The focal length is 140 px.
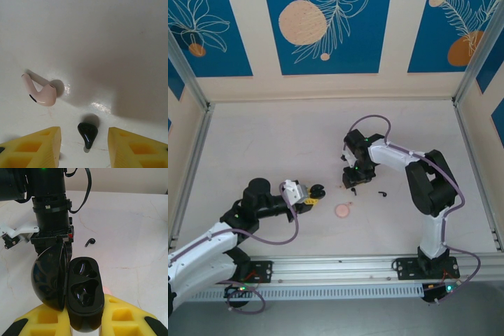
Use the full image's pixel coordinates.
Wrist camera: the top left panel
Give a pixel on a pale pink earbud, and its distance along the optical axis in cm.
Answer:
(41, 93), 10.0 cm

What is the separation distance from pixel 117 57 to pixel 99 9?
3.0 cm

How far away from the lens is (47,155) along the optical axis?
2.49 inches

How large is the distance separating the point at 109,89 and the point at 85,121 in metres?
0.036

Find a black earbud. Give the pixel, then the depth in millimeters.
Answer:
(87,134), 106 millimeters

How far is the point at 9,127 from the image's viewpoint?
13.9cm

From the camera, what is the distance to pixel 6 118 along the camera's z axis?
13.5cm

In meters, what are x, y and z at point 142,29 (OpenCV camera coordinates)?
(0.033, -0.031, 0.078)

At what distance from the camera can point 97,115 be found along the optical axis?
108mm

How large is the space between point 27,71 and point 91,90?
5.2cm

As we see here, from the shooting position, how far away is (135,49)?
0.083 metres

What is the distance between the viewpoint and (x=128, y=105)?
0.099 metres

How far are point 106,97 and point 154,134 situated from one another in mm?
47

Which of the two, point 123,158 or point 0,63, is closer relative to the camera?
point 123,158

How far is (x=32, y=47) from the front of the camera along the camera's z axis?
0.320ft

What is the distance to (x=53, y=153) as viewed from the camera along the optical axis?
7.3 centimetres

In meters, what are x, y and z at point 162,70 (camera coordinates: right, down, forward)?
(0.048, -0.008, 0.084)

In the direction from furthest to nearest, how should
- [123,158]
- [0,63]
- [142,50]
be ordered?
1. [0,63]
2. [142,50]
3. [123,158]

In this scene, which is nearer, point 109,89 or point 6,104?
point 109,89
